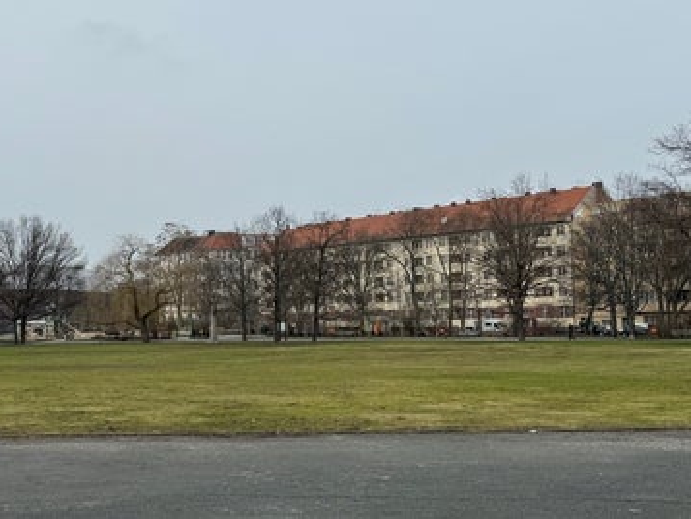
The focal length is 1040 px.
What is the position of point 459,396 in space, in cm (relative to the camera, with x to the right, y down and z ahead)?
(248, 300, 2330)

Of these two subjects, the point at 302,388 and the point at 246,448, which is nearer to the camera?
the point at 246,448

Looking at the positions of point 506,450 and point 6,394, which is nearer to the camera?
point 506,450

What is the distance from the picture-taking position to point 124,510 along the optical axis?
885 centimetres

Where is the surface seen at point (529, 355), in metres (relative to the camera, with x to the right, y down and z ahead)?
(9.22, 4.86, 54.11)

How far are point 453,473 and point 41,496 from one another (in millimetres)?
4376

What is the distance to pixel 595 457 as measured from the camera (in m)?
12.8

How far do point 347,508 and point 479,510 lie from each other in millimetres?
1116

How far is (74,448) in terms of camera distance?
13619 millimetres

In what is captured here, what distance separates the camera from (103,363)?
47.5m

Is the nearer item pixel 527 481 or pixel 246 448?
pixel 527 481

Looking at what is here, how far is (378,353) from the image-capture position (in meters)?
59.4

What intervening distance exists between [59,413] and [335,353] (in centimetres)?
4207

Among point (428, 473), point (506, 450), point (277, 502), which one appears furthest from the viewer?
point (506, 450)

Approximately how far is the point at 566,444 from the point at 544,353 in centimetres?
4254

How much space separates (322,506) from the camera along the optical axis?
9201 millimetres

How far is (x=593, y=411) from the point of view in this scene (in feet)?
63.6

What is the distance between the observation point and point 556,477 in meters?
11.1

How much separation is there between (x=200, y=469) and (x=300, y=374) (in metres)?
23.5

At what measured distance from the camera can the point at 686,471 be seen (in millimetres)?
11709

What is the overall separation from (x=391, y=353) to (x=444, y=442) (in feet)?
146

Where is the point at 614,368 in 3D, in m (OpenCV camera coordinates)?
(9.34, 3.83, 37.77)

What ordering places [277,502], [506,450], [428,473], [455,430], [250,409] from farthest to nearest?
1. [250,409]
2. [455,430]
3. [506,450]
4. [428,473]
5. [277,502]
